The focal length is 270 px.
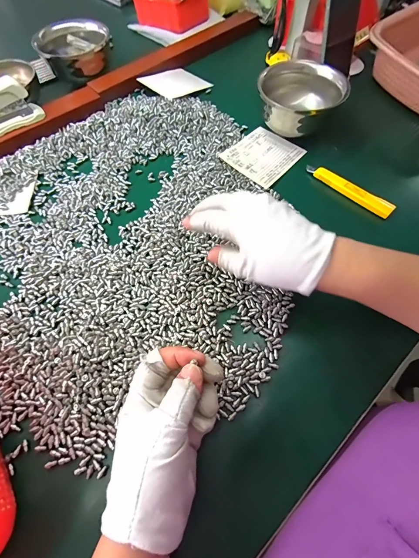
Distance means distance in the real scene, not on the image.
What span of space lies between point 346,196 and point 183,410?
0.343 metres

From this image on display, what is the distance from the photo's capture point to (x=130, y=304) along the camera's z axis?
0.299 meters

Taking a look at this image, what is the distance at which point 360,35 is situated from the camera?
49.0 centimetres

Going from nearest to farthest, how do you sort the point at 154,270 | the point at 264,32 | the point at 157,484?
the point at 157,484
the point at 154,270
the point at 264,32

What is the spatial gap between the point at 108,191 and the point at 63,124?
17.6 centimetres

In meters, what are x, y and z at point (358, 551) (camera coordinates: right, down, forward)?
(0.098, 0.180, 0.177)

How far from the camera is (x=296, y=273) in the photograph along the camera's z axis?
23.6cm

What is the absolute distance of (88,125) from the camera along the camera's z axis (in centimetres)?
41.9

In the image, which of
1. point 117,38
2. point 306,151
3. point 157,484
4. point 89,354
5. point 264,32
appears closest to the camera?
point 157,484

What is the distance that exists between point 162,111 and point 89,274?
289 millimetres

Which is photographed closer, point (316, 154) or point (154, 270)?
point (154, 270)

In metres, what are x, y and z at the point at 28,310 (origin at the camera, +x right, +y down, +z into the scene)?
(-0.201, 0.035, 0.299)

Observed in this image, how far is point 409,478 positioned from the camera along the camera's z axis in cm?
19.5

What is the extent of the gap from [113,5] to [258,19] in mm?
368

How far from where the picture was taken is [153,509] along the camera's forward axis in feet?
0.517

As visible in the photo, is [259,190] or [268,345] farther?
[259,190]

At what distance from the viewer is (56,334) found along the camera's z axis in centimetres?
28.3

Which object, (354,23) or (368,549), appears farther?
(354,23)

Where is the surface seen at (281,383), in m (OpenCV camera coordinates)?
(0.085, 0.124, 0.317)

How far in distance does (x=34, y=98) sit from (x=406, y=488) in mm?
689

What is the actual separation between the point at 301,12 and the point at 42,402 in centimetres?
67.5

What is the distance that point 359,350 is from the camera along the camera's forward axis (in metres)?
0.292

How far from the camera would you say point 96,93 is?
1.466ft
